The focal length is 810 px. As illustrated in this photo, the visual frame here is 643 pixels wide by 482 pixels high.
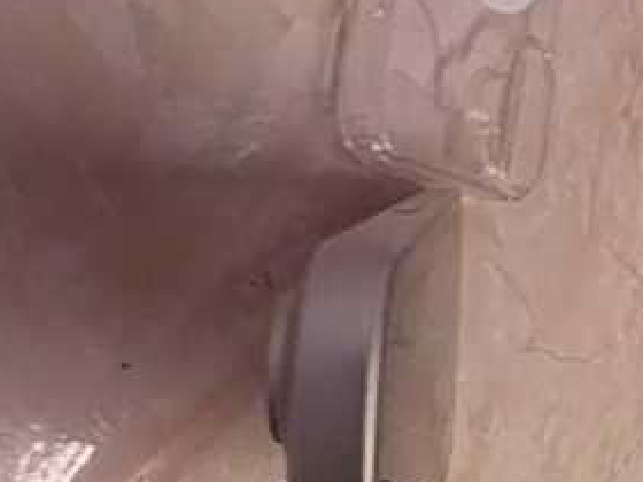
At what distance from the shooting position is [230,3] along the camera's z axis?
0.512ft

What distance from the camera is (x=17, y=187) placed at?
130 millimetres

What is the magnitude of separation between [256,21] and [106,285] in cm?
6.1

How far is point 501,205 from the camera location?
23.0cm

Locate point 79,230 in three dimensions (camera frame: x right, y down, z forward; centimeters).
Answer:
(-4.3, -0.1, 13.9)

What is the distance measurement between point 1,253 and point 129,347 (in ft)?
0.105

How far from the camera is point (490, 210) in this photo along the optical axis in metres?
0.226

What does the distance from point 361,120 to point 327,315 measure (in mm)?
118

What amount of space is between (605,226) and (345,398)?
234 millimetres

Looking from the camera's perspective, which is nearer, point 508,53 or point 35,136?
point 35,136

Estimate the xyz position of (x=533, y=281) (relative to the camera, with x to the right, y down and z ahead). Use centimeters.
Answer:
(6.6, 1.3, 24.8)

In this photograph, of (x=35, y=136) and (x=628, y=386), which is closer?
(x=35, y=136)

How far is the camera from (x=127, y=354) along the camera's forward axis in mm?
149

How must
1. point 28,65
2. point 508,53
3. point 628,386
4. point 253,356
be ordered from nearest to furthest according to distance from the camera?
1. point 28,65
2. point 253,356
3. point 508,53
4. point 628,386

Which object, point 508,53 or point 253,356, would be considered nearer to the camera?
point 253,356

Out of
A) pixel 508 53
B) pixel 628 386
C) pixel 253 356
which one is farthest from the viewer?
pixel 628 386

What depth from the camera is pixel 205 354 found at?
6.40 inches

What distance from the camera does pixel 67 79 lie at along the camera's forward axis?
13.4 centimetres

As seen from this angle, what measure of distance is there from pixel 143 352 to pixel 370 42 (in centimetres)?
8.7

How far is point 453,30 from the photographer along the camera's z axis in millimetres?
205

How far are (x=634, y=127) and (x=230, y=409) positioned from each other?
0.200 meters

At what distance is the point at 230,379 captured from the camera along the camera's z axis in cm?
16.8

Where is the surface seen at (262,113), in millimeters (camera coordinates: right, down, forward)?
(-12, -26, 166)
